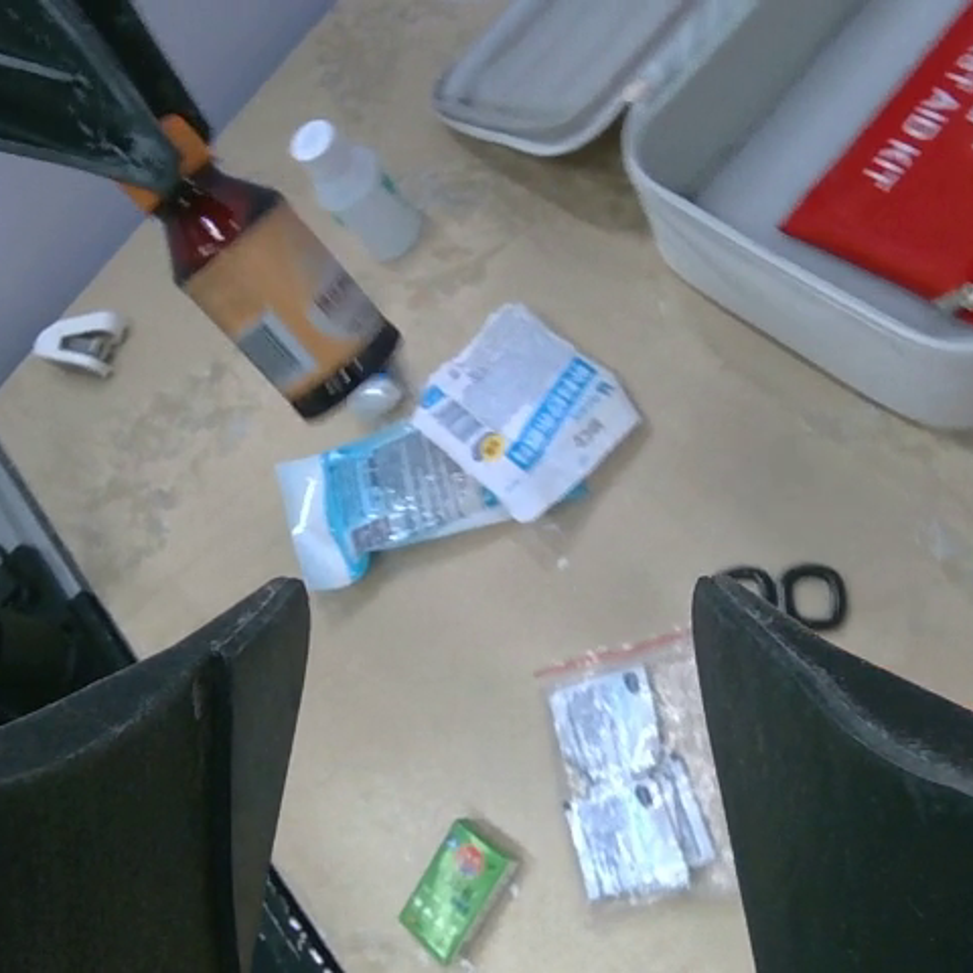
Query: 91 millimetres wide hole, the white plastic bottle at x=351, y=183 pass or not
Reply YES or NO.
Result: YES.
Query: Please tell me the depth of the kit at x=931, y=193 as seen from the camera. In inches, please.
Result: About 17.0 inches.
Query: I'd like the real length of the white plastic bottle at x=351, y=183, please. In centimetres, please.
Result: About 10.1 centimetres.
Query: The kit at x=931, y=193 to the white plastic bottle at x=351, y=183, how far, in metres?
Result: About 0.321 metres.
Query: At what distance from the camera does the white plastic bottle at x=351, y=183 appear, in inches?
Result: About 20.8 inches.
